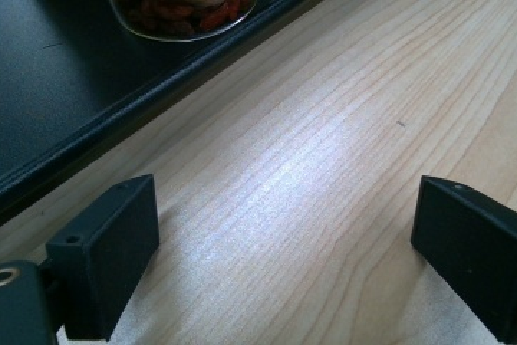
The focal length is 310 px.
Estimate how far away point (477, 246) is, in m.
0.068
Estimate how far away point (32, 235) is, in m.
0.103
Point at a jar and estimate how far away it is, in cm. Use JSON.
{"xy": [177, 20], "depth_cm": 12.2}
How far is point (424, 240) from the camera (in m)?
0.091
